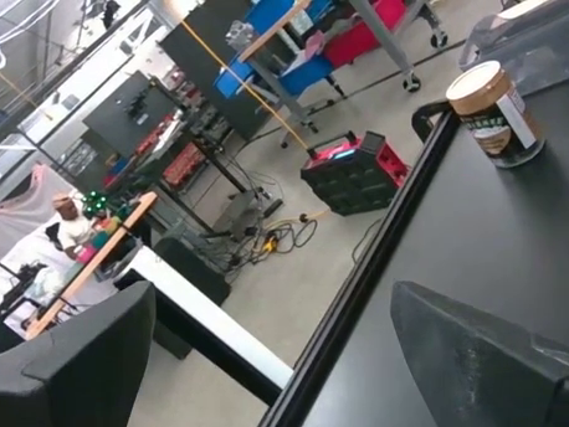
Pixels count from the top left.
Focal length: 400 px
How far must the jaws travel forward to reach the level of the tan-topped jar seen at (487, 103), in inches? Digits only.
13.6
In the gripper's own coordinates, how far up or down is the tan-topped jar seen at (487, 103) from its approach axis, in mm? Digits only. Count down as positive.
-34
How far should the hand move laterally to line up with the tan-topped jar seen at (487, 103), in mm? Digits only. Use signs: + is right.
+252
